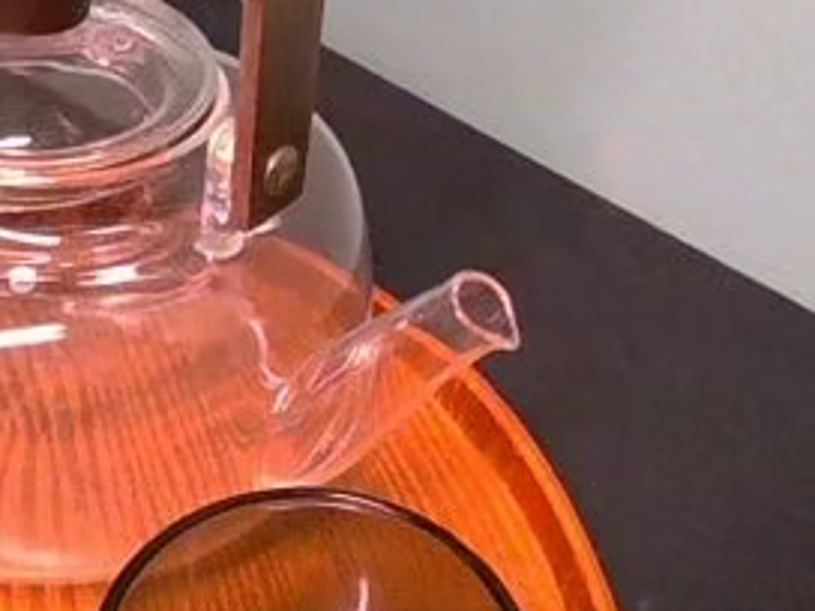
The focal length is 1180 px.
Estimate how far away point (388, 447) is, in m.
0.295
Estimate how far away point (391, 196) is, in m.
0.395
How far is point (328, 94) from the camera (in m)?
0.453
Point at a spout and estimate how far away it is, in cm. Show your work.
Pixel: (388, 366)
Edge pixels: (352, 332), (411, 416)
Apparent span = √((411 - 352)² + (416 - 332)²) = 103 px
Actual span ≈ 2.0 cm
Distance = focal length × actual span / apparent span = 1180 × 2.0 / 103 = 22.9 cm
